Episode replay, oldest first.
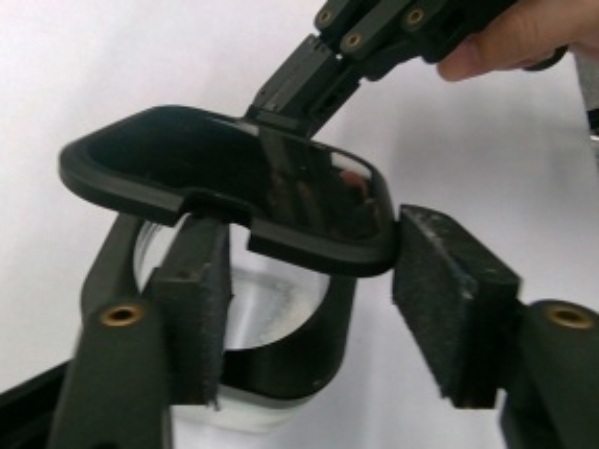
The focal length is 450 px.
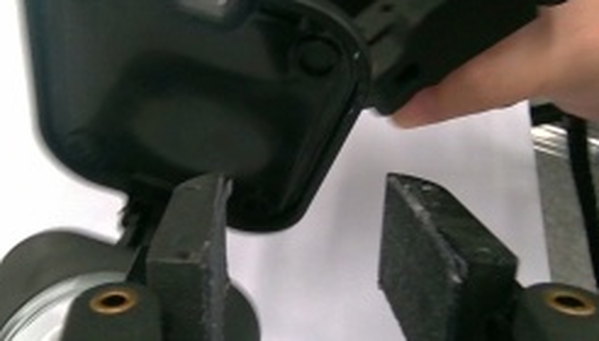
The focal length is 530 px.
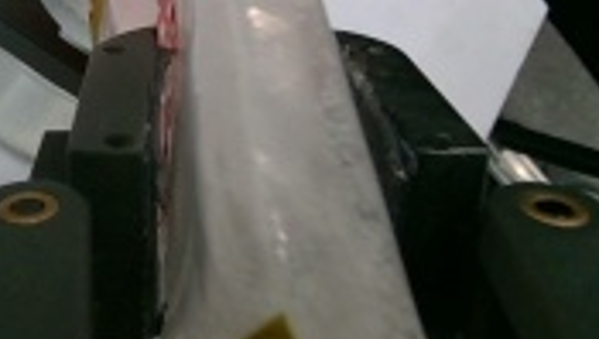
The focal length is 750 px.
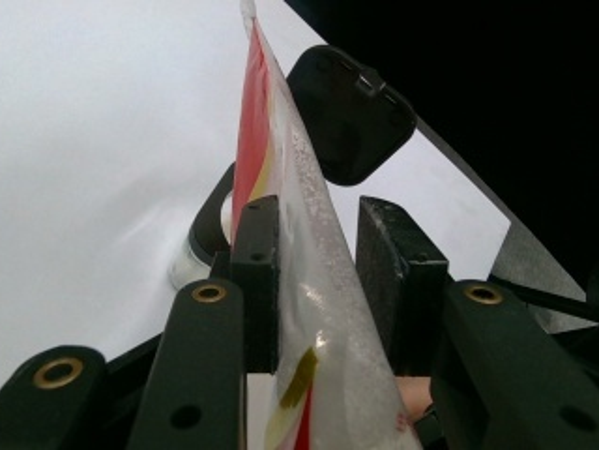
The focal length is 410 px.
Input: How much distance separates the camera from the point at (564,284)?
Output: Approximately 1.342 meters
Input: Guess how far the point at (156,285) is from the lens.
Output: Approximately 0.274 meters
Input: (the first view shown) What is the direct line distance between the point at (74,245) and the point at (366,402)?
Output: Approximately 0.152 meters
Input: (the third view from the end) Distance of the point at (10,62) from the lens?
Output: Approximately 0.265 meters
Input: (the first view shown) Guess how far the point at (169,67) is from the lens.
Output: Approximately 0.276 meters
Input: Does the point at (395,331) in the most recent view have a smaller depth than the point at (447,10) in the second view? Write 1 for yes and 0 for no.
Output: 1
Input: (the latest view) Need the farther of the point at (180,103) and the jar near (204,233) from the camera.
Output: The point at (180,103)
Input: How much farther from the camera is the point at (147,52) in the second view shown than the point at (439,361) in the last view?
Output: 0.034 meters
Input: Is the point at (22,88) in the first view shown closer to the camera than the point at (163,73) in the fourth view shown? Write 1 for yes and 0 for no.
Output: 1
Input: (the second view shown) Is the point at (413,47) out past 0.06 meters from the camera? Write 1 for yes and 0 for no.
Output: 1
